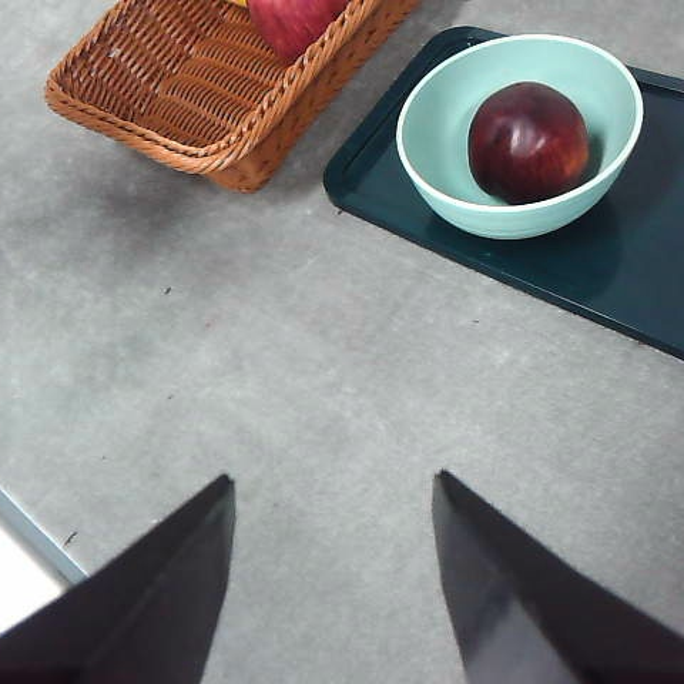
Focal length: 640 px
Q: Now find how far the pale green bowl at (439, 157) is from the plum at (529, 143). Measure in cm.
A: Approx. 6.0 centimeters.
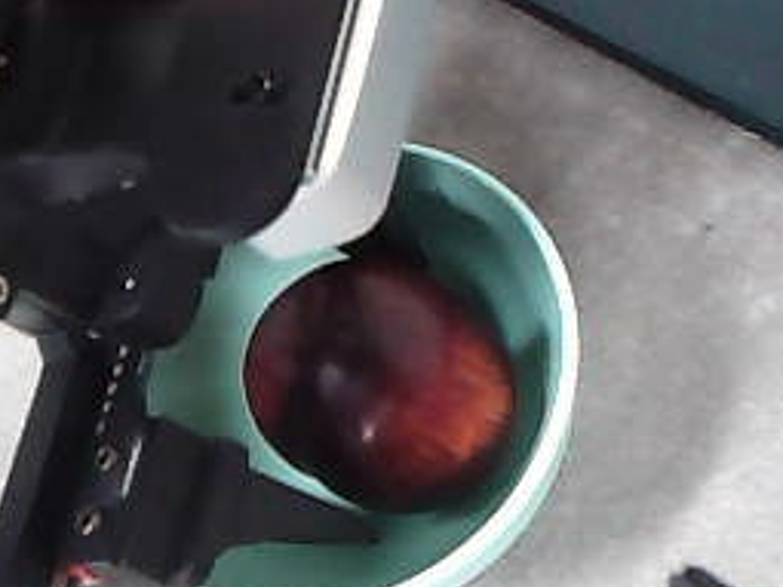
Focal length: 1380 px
Q: Now find how far the bowl at (538, 382) is from the plum at (382, 382). Measure in cm.
A: Approx. 3.9 centimeters.
